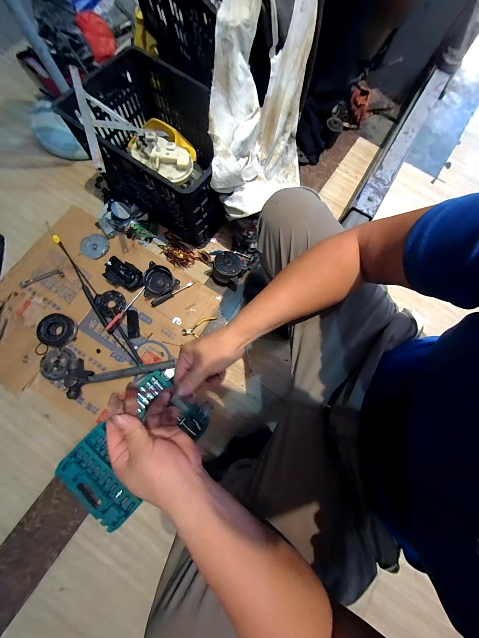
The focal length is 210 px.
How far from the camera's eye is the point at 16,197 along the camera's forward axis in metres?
0.86

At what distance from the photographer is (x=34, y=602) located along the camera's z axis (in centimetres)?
62.3

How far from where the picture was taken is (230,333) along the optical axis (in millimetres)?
311

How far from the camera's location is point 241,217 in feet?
2.21

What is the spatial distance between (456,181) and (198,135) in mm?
1213

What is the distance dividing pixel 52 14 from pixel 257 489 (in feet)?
5.56

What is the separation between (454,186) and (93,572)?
2.02 meters

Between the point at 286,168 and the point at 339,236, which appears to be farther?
the point at 286,168

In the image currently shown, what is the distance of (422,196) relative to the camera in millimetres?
1042

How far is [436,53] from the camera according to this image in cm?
94.5

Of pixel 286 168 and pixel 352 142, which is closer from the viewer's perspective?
pixel 286 168

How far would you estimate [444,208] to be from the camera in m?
0.21

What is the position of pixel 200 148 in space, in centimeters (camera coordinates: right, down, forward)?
(-16.1, -71.0, 88.2)

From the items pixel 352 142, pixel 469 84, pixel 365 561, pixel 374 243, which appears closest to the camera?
pixel 374 243

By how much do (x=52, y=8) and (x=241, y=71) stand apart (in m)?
0.95

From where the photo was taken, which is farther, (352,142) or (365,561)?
(352,142)

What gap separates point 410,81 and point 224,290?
140.9 cm

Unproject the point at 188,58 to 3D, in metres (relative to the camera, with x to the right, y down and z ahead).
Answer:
(-0.178, -0.901, 0.729)

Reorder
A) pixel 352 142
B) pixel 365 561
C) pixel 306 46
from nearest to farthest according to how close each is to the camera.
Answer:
pixel 365 561 < pixel 306 46 < pixel 352 142

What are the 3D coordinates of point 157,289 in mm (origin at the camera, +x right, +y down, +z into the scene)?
(-293, -108, 767)

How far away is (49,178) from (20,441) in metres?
1.01

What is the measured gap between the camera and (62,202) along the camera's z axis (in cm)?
86.8

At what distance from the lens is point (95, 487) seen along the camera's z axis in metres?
0.65
